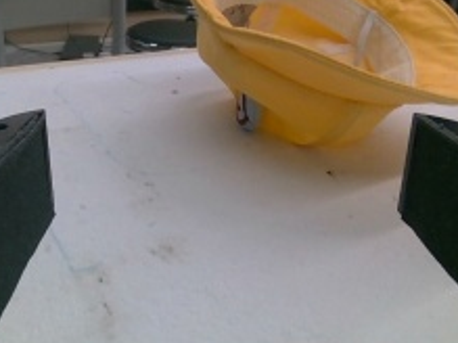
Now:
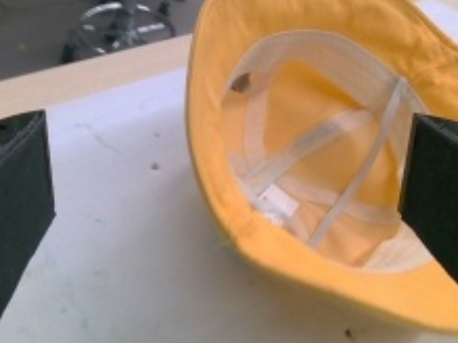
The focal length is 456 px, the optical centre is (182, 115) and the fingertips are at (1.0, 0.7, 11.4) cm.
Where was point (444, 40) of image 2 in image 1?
out of view
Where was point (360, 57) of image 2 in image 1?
out of view
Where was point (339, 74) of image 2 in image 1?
[322, 13]
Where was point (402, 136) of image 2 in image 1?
[377, 56]
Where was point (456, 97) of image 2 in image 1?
[417, 17]
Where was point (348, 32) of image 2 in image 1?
out of view
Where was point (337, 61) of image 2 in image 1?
[319, 2]
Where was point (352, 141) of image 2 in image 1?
[338, 58]
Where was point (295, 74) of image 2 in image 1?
[291, 23]
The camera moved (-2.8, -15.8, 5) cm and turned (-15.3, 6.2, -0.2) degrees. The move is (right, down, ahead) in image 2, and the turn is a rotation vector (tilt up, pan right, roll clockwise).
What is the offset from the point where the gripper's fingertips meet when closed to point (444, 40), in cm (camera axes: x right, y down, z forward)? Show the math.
Match in image 1: out of view, so can't triangulate
Depth by eye ≈ 30.2 cm
Right of the camera ≈ 17.5 cm
Down from the camera ≈ -5.0 cm
From the fingertips = (right, down, depth) - fingertips = (17.5, -5.0, 30.2) - (1.0, 0.7, 11.4) = (16.5, -5.7, 18.8) cm
Between the fingers? no
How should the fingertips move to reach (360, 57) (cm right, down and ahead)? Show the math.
Match in image 1: out of view, so can't triangulate
Depth by eye ≈ 30.0 cm
Right of the camera = (x - centre x) · depth / focal length = (360 - 182) · 30.0 / 456 = 11.7 cm
Down from the camera = (y - centre y) · depth / focal length = (57 - 115) · 30.0 / 456 = -3.8 cm
From the fingertips = (right, down, depth) - fingertips = (11.7, -3.8, 30.0) - (1.0, 0.7, 11.4) = (10.7, -4.5, 18.6) cm
Between the fingers? no
